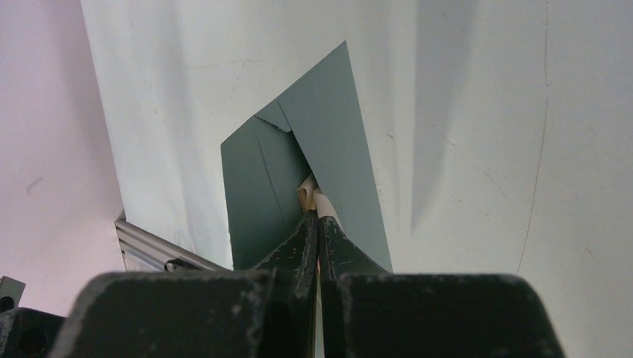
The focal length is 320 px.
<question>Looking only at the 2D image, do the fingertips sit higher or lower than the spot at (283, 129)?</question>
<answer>Lower</answer>
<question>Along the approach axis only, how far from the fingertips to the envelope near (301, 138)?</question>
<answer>Approximately 3.5 centimeters</answer>
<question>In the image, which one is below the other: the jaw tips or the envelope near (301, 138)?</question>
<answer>The jaw tips</answer>
